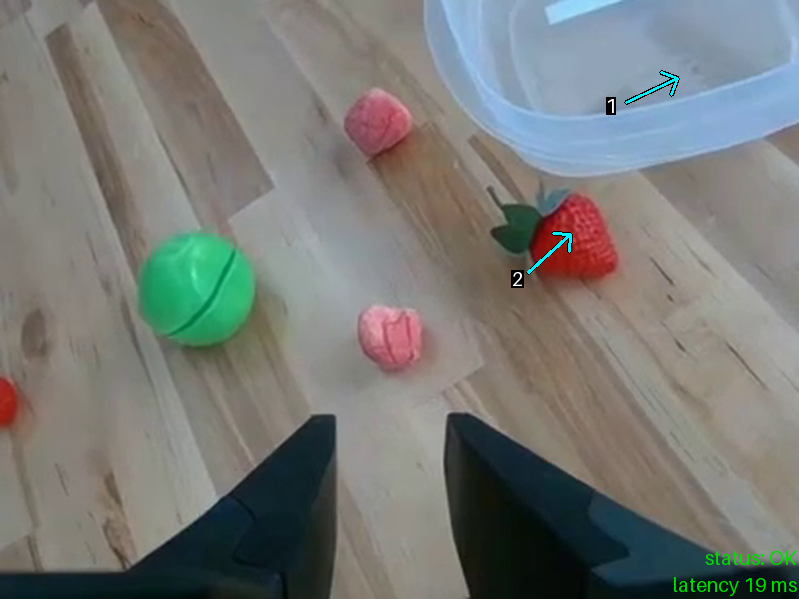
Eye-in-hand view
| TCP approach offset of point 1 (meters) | 0.191 |
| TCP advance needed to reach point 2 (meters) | 0.137 |
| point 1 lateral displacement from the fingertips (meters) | 0.132 to the right |
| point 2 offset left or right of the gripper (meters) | 0.075 to the right |
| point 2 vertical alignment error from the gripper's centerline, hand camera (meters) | 0.008 up |
